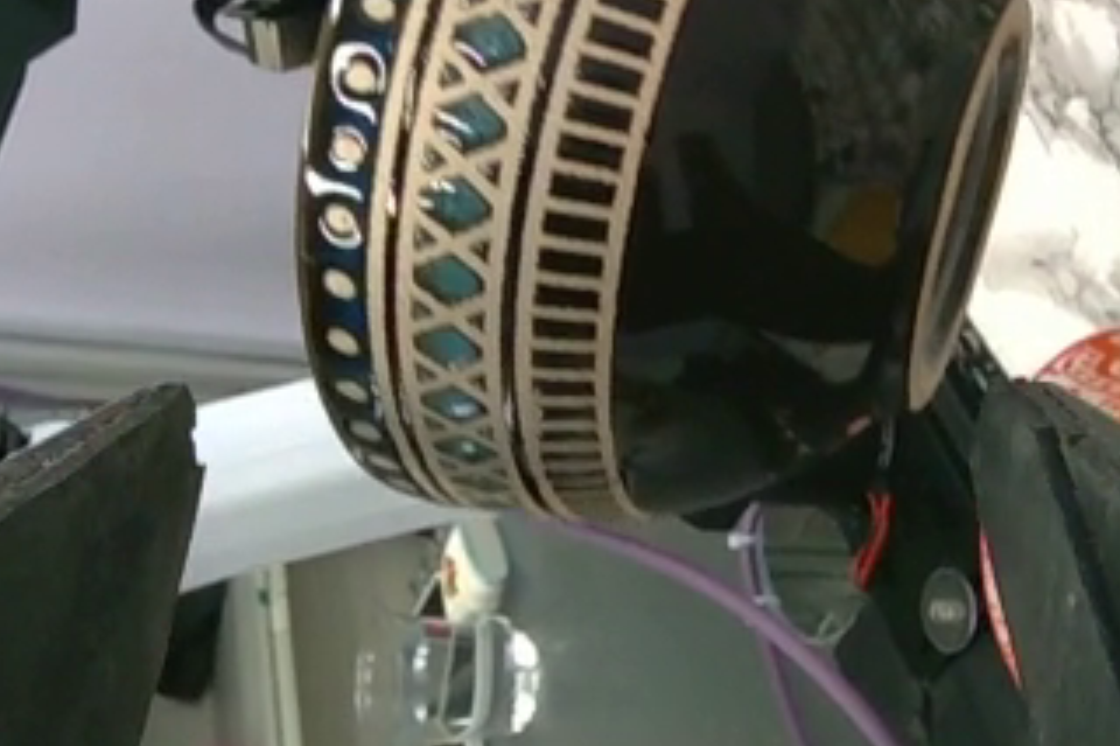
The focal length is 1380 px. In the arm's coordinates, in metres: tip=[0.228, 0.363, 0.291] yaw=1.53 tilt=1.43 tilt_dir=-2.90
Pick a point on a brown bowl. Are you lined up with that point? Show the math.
Brown bowl: at (673, 61)
Spot straight below the gripper: (594, 417)
Gap right in the picture ~ 0.028 m
Gap up in the picture ~ 0.029 m
Picture right, in the arm's axes = (cos(yaw), sin(yaw)) = (cos(1.53), sin(1.53)) = (0.041, 0.999)
Picture up, in the arm's axes = (-sin(yaw), cos(yaw)) = (-0.999, 0.041)
Move = gap right * picture right + gap up * picture up = 0.028 * (0.041, 0.999) + 0.029 * (-0.999, 0.041) = (-0.028, 0.029) m
Goal = tip + move = (0.228, 0.363) + (-0.028, 0.029) = (0.200, 0.392) m
Distance to move = sqrt((-0.028)**2 + 0.029**2) = 0.040 m
Lined up (within 0.02 m)? 0.040 >= 0.02, so no
